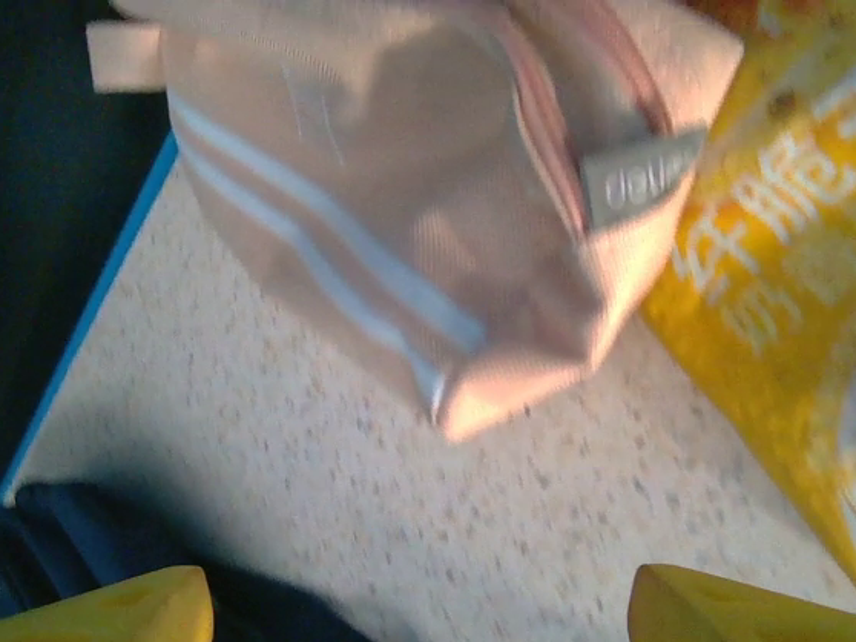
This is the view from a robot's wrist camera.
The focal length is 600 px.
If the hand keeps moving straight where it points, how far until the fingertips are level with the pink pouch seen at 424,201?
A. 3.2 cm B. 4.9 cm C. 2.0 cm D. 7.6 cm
D
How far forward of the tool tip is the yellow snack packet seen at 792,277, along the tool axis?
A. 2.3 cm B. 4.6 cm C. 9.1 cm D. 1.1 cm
B
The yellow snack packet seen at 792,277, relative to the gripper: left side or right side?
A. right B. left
A
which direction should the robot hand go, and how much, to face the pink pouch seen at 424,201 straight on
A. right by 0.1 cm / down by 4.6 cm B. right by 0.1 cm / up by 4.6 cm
B
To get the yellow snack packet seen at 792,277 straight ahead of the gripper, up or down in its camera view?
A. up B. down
A
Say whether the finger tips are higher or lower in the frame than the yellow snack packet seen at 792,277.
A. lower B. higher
A
